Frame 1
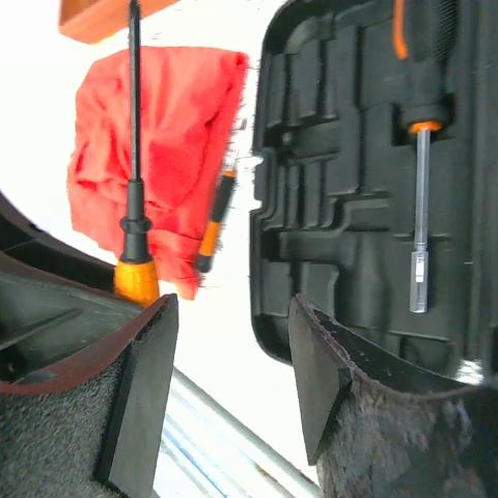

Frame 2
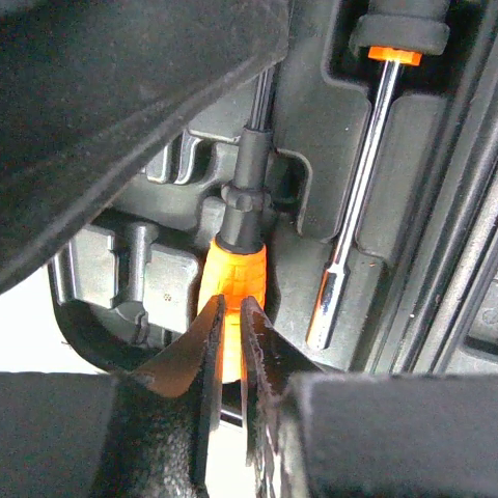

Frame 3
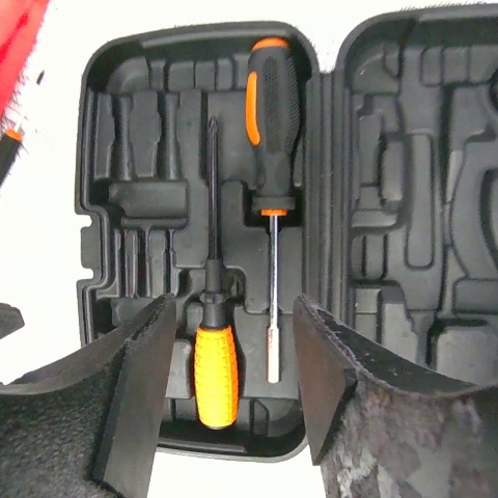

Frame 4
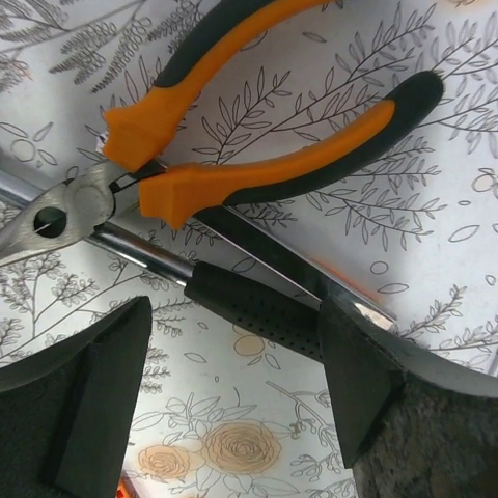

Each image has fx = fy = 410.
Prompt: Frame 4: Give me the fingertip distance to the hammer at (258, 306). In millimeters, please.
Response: Around 9 millimetres to the hammer at (258, 306).

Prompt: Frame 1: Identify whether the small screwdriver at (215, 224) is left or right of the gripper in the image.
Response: Left for the small screwdriver at (215, 224).

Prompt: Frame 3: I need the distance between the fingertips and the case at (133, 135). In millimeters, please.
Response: About 146 millimetres straight-line.

